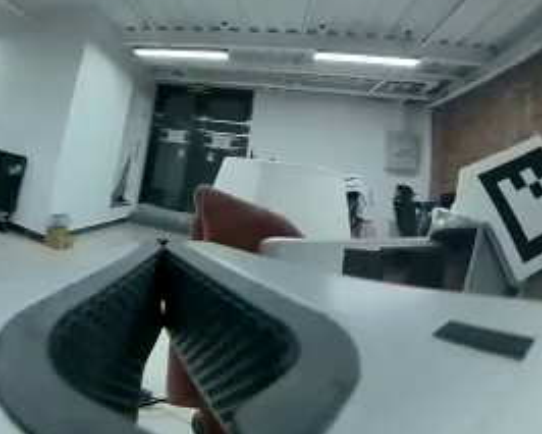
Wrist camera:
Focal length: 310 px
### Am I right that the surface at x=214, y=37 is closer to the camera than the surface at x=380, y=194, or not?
Yes

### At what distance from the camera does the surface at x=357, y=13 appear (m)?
Looks like 2.88 m.

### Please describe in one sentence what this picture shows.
A gripper with dark, textured inner pads is held near a reddish-brown cloth at a white table, in a white-walled room with a brick wall on the right and a black-and-white square marker at the right edge.

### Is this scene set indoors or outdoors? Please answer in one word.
Indoors

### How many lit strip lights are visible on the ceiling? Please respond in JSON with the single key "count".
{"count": 2}

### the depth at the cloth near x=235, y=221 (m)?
Somewhere near 0.21 m.

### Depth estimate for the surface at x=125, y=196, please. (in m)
I'd estimate 4.79 m.

